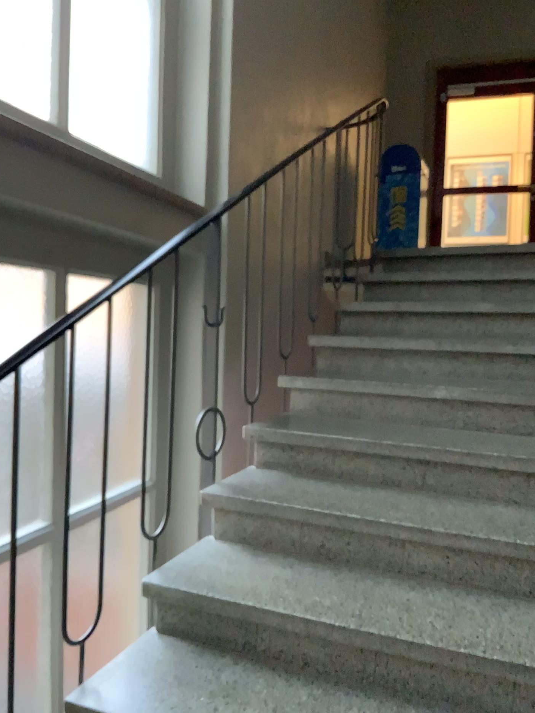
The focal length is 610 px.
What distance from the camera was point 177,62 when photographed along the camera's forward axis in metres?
2.61

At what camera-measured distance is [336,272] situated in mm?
3213

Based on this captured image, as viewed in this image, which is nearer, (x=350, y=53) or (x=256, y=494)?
(x=256, y=494)

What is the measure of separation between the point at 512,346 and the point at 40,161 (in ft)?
6.17

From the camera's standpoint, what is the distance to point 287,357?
2.82 metres

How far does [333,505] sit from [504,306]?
4.98ft

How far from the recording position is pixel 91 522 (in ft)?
7.04

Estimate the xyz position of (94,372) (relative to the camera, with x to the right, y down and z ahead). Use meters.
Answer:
(-0.54, 0.05, 1.91)

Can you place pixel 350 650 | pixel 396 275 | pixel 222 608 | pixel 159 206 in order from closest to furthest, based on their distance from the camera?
1. pixel 350 650
2. pixel 222 608
3. pixel 159 206
4. pixel 396 275

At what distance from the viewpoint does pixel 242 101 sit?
9.23ft

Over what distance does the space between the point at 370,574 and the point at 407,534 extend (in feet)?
0.52

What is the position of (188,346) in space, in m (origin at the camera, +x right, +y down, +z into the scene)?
(-0.32, -0.04, 2.52)

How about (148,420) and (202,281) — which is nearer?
(148,420)

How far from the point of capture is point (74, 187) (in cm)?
178

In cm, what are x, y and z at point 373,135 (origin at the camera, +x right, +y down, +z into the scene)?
(70, -146, 404)

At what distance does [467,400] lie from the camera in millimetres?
2271

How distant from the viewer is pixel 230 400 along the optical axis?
2.87 metres

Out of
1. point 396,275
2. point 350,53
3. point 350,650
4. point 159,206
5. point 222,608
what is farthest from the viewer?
point 350,53

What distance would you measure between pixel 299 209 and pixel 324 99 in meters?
1.62

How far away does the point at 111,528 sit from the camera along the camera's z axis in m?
2.18

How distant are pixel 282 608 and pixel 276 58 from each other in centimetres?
276

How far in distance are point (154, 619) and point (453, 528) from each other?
34.1 inches

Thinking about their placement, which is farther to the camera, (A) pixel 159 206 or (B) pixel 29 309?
(A) pixel 159 206
